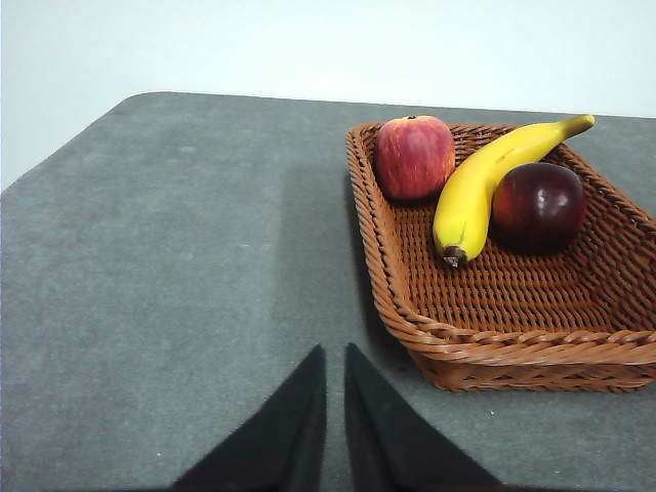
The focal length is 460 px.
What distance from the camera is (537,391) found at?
25.6 centimetres

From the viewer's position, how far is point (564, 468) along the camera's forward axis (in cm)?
22.2

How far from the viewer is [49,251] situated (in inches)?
13.52

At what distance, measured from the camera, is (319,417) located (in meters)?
0.10

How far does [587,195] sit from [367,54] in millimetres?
411

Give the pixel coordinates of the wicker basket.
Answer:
(492,328)

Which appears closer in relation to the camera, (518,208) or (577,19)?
(518,208)

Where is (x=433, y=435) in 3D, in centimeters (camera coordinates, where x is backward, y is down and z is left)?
(-7.9, 3.2, -1.6)

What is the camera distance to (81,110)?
683 millimetres

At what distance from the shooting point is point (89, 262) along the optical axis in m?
0.34

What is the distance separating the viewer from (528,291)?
0.32m

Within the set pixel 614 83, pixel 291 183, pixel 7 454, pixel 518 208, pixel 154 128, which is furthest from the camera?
pixel 614 83

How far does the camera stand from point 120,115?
0.62 m

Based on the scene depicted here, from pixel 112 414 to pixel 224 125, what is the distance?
43.7 centimetres

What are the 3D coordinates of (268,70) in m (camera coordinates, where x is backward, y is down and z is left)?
(-0.663, -0.251, 0.096)

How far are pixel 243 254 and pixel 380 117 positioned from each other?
379 millimetres

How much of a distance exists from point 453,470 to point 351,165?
1.021 feet

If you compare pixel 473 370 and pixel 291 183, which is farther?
pixel 291 183
